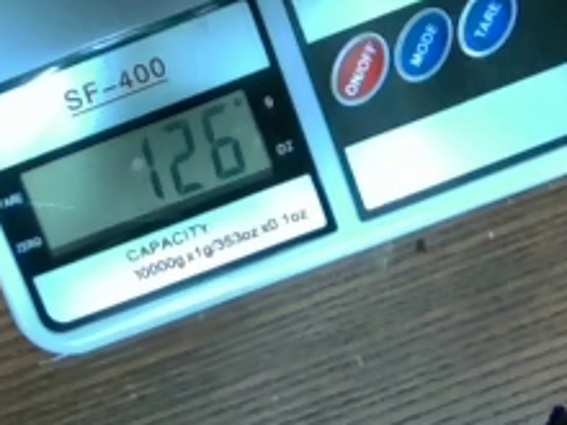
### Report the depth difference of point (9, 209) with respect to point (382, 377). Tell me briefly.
Roughly -3.2 centimetres.

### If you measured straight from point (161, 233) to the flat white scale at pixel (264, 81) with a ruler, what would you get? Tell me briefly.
Somewhere around 4.0 centimetres.

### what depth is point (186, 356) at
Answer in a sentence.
It's 20.1 centimetres away.

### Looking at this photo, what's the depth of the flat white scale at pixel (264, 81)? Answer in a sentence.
It's roughly 18.1 centimetres from the lens.

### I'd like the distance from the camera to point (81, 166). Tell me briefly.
Roughly 17.7 centimetres from the viewpoint.

